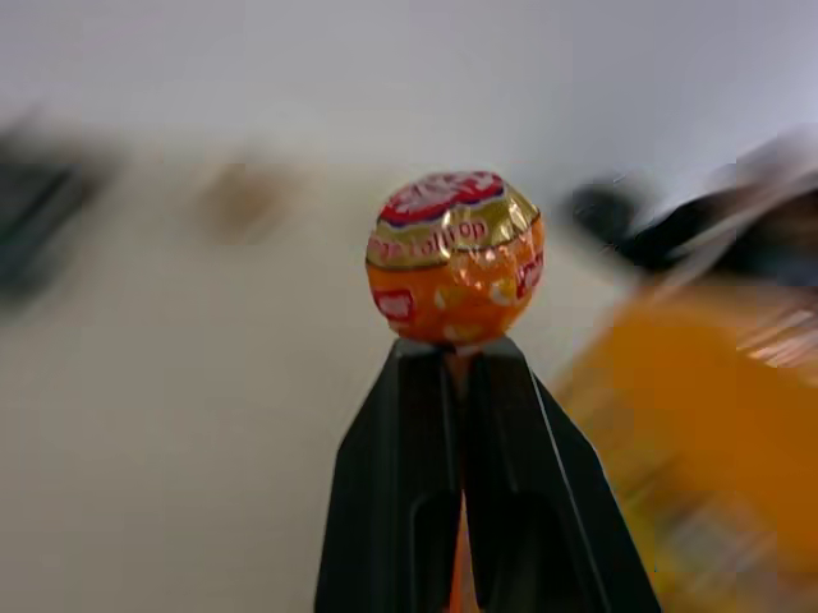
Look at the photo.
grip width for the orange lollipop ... 2.9 cm
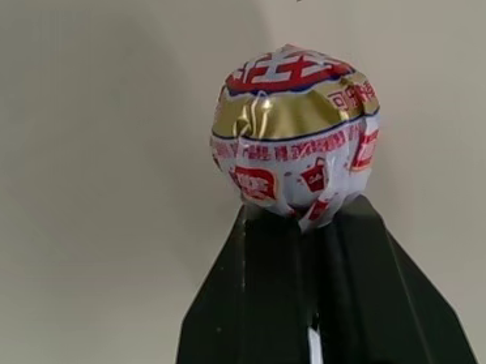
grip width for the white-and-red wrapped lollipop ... 2.6 cm
